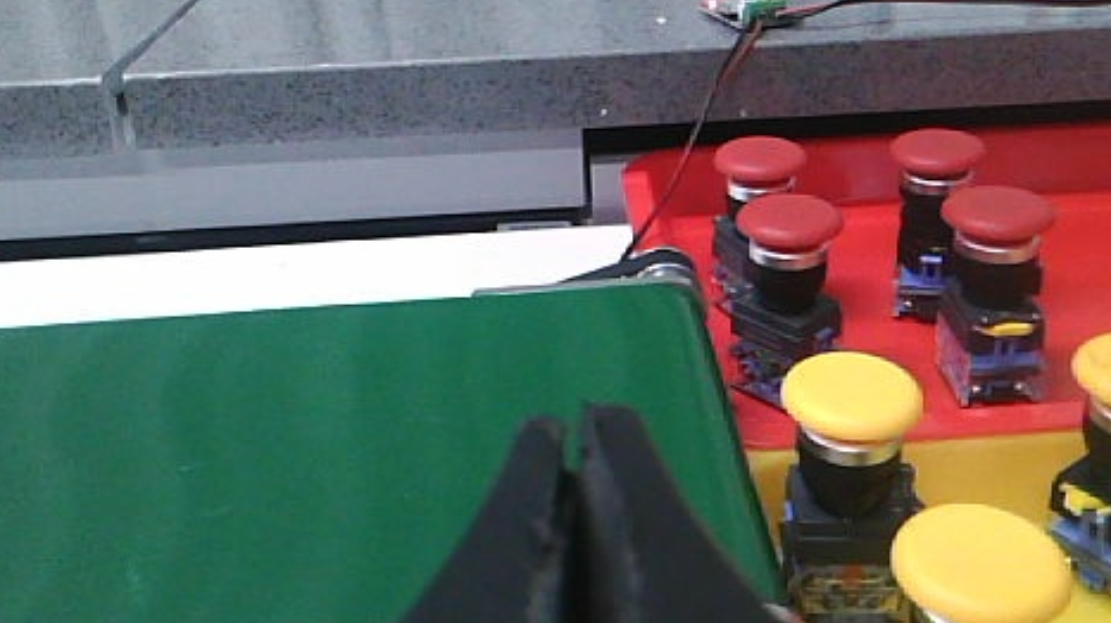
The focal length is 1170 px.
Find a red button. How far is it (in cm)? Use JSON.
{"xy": [783, 222], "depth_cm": 42.2}
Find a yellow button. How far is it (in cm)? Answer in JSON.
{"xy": [974, 567], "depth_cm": 26.1}
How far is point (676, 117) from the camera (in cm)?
57.0
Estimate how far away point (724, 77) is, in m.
0.557
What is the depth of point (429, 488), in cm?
30.8
